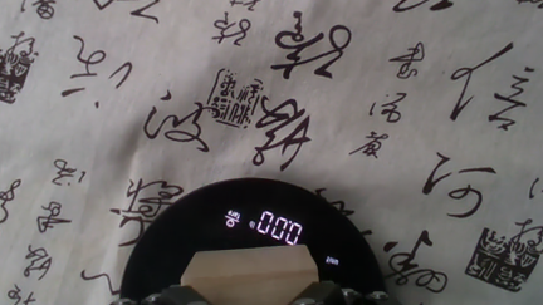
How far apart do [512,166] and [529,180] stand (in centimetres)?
1.2

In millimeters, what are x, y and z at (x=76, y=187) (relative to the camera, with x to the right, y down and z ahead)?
(-114, 21, 331)

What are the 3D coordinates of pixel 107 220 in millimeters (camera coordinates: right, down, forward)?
(-96, 40, 333)

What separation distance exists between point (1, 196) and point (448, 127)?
26.2 cm

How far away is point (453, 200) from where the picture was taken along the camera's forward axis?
0.320 meters

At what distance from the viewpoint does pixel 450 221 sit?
32.1 centimetres

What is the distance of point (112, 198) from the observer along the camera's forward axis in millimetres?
331

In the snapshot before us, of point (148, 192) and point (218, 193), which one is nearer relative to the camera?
point (218, 193)

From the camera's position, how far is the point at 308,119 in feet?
1.057

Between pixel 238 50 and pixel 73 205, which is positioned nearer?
pixel 238 50

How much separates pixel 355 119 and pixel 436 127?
4.6 centimetres

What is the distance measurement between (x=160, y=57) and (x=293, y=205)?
0.365 feet

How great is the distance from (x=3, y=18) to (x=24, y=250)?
13.7 cm

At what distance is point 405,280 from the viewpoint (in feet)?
1.080

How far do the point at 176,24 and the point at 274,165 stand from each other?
0.097 metres

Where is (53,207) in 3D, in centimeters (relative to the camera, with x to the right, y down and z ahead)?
(-12.8, 3.3, 33.4)

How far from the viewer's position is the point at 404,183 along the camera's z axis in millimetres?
322

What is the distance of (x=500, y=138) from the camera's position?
0.319 meters

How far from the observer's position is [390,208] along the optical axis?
0.324 m

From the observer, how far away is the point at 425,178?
1.053 feet
